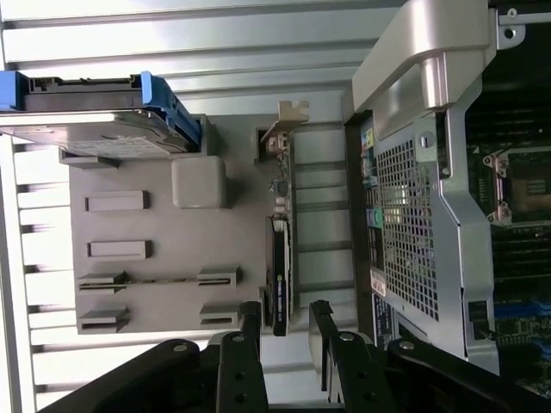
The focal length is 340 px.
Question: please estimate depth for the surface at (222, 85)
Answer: 33.4 centimetres

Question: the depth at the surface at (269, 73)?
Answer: 33.4 centimetres

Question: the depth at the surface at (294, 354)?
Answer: 33.7 centimetres

